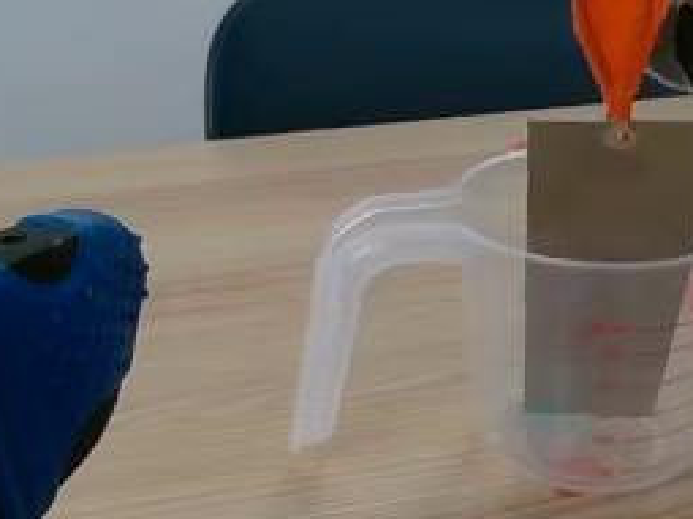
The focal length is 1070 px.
Width of the plate please.
The breadth of the plate is about 4.3cm.

What distance is the plate from the camera at?
The range from the camera to the plate is 29.2cm.

